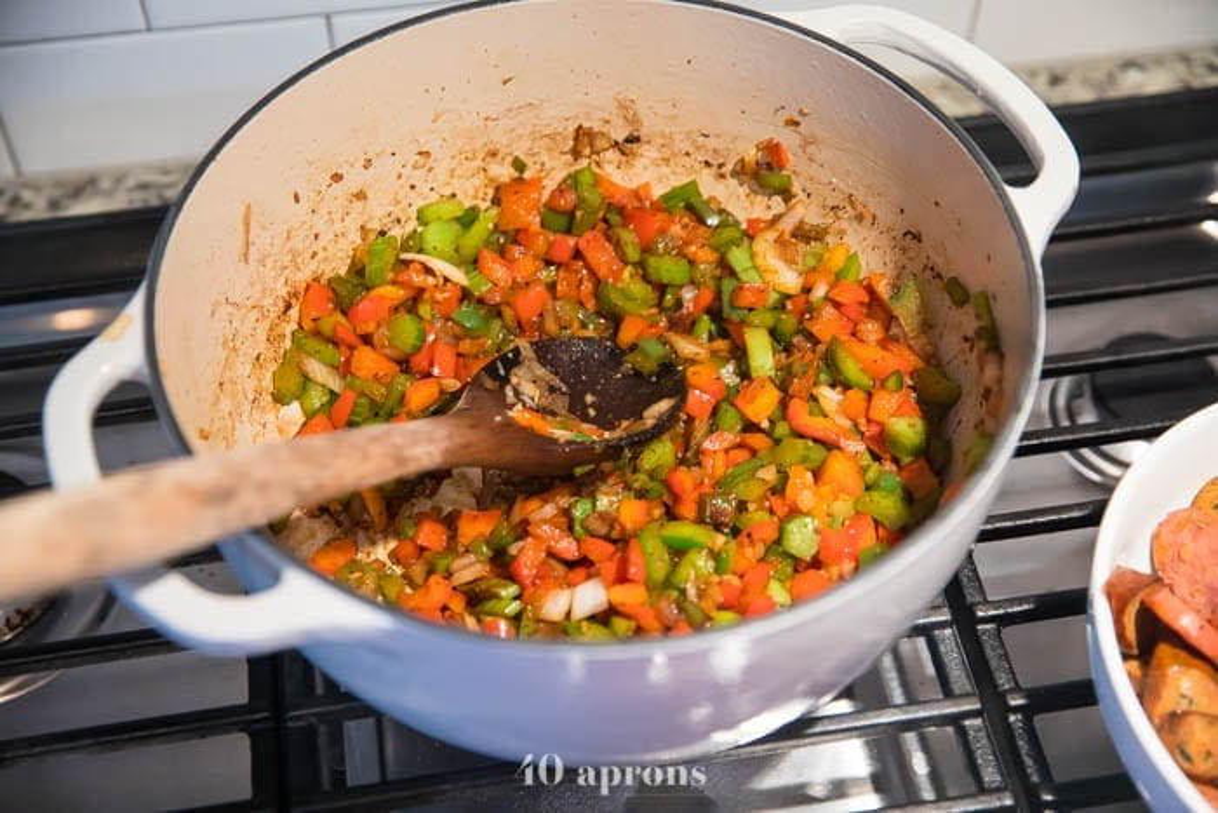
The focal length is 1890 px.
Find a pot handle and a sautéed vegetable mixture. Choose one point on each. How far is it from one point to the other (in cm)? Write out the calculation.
Pot handle: pixel (167, 585), depth ≈ 46.8 cm
Sautéed vegetable mixture: pixel (675, 502), depth ≈ 60.3 cm
Offset across the image ≈ 13.1 cm
Depth offset = 60.3 - 46.8 = 13.5 cm
Distance = sqrt(offset across the image^2 + depth offset^2) = sqrt(13.1^2 + 13.5^2) = 18.8 cm
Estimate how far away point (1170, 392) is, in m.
0.684
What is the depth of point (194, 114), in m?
0.731
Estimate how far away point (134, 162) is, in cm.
74.8
